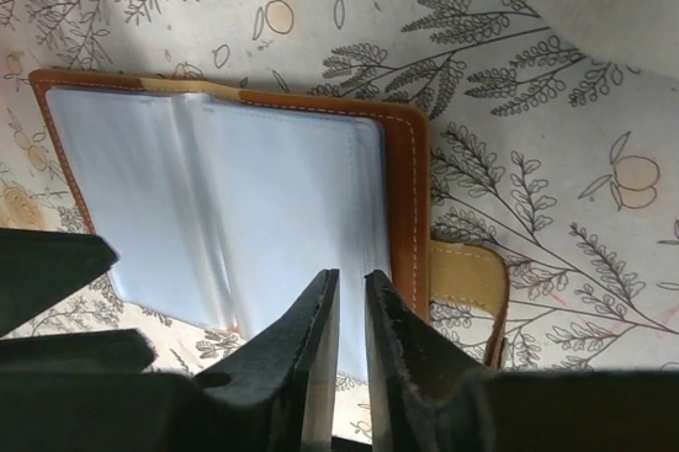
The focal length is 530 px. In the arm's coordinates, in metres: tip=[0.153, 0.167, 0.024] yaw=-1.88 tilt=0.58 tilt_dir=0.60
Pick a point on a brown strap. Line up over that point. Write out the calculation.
Brown strap: pixel (466, 267)
Going straight down, the gripper lands at: (374, 253)
Offset right in the picture ≈ 0.027 m
Offset up in the picture ≈ -0.001 m
Picture right, in the arm's axes = (cos(yaw), sin(yaw)) = (cos(-1.88), sin(-1.88)) = (-0.304, -0.953)
Picture up, in the arm's axes = (-sin(yaw), cos(yaw)) = (0.953, -0.304)
Move = offset right × picture right + offset up × picture up = 0.027 × (-0.304, -0.953) + (-0.001) × (0.953, -0.304) = (-0.009, -0.025) m
New position = tip + move = (0.153, 0.167) + (-0.009, -0.025) = (0.144, 0.142) m
Distance to move = √((-0.009)² + (-0.025)²) = 0.027 m
Lined up before the move (within 0.02 m)? 0.027 ≥ 0.02, so no
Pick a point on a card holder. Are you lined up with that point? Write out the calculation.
Card holder: pixel (386, 128)
Going straight down, the gripper lands at: (374, 253)
Offset right in the picture ≈ 0.001 m
Offset up in the picture ≈ 0.038 m
Picture right, in the arm's axes = (cos(yaw), sin(yaw)) = (cos(-1.88), sin(-1.88)) = (-0.304, -0.953)
Picture up, in the arm's axes = (-sin(yaw), cos(yaw)) = (0.953, -0.304)
Move = offset right × picture right + offset up × picture up = 0.001 × (-0.304, -0.953) + 0.038 × (0.953, -0.304) = (0.036, -0.013) m
New position = tip + move = (0.153, 0.167) + (0.036, -0.013) = (0.189, 0.154) m
Distance to move = √(0.036² + (-0.013)²) = 0.038 m
Lined up (within 0.02 m)? 0.038 ≥ 0.02, so no
